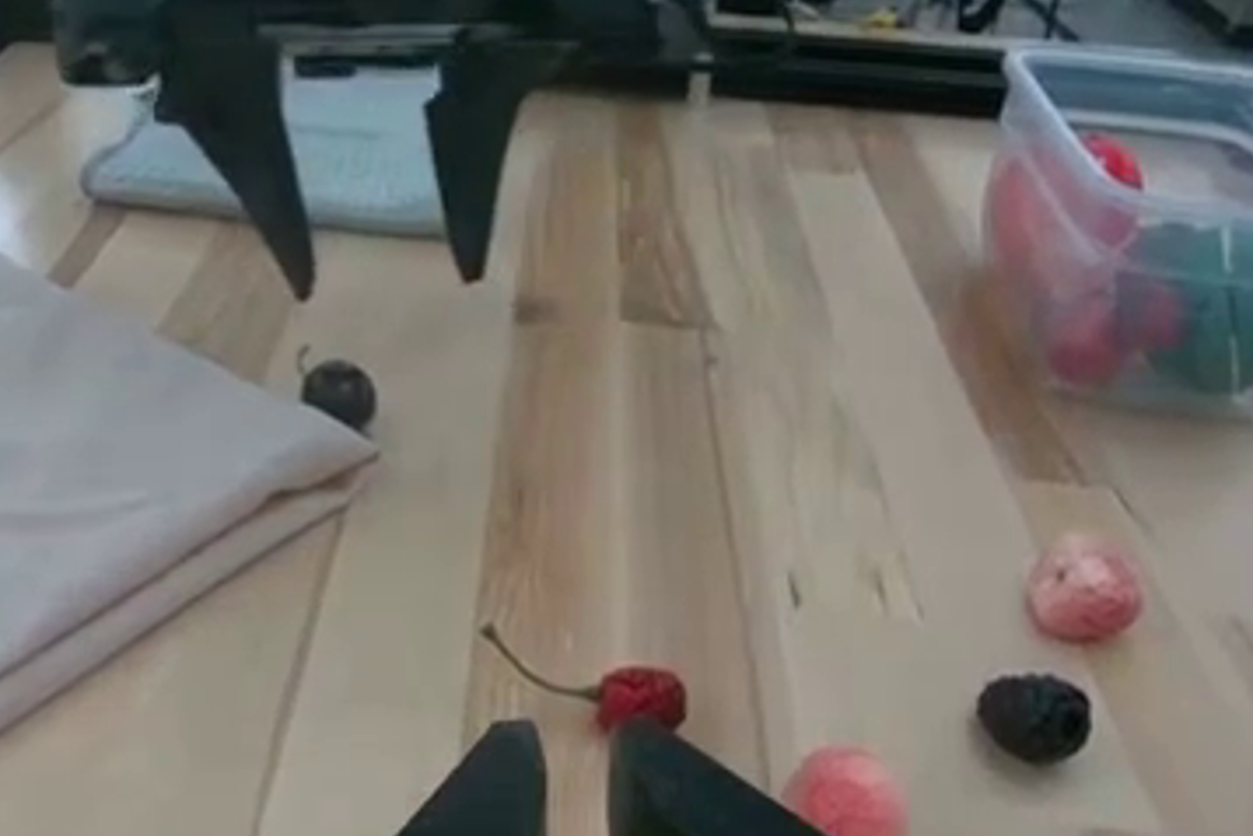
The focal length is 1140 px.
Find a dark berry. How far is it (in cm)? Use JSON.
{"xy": [1030, 718], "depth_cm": 28.2}
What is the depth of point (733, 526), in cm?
35.6
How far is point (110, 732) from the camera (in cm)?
27.9
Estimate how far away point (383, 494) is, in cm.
35.9
